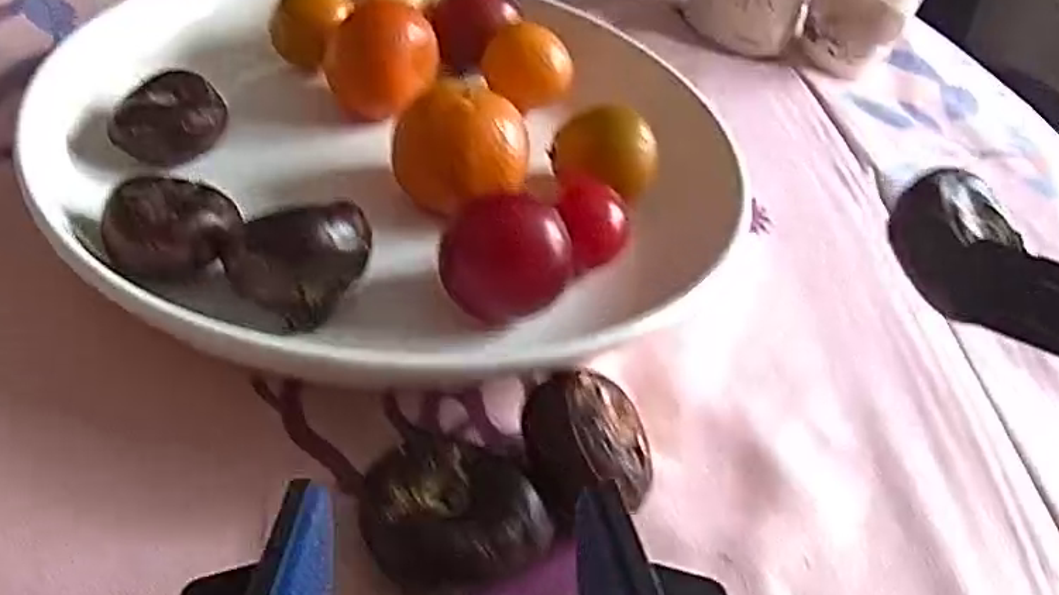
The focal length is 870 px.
Question: Direction check: does moving the white plate at pixel (286,150) to the dark brown wrinkled fruit at pixel (450,519) mean going left or right in the image?
[A] right
[B] left
Answer: A

Question: Tell me whether the dark brown wrinkled fruit at pixel (450,519) has to head closer to the camera or farther from the camera to reach the white plate at pixel (286,150).
[A] farther
[B] closer
Answer: A

Question: Is the orange at pixel (458,143) on the right-hand or left-hand side of the white plate at pixel (286,150) in this picture?
[A] left
[B] right
Answer: B

Question: The gripper's maximum opening is 2 centimetres. Is the dark brown wrinkled fruit at pixel (450,519) too wide to go between the fingers?
[A] No
[B] Yes
Answer: B

Question: The direction from the orange at pixel (458,143) to the dark brown wrinkled fruit at pixel (450,519) in the image: down or up?
[A] down
[B] up
Answer: A

Question: Vertically in the image, from the dark brown wrinkled fruit at pixel (450,519) to the white plate at pixel (286,150): up or down?
[A] up
[B] down
Answer: A

